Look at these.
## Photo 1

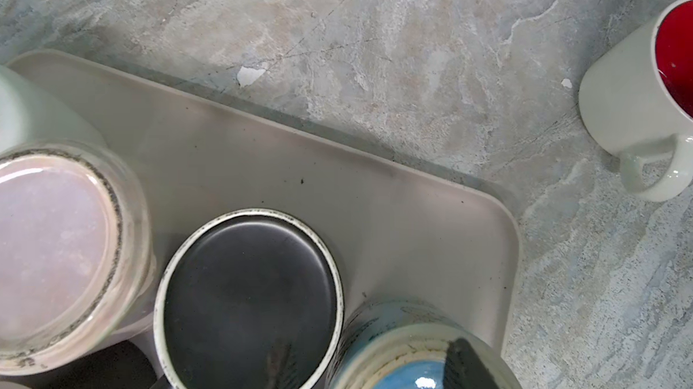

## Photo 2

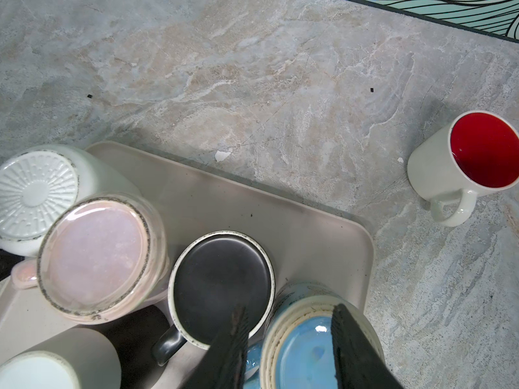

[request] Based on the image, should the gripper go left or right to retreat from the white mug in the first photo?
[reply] Left
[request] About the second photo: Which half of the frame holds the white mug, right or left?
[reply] Right
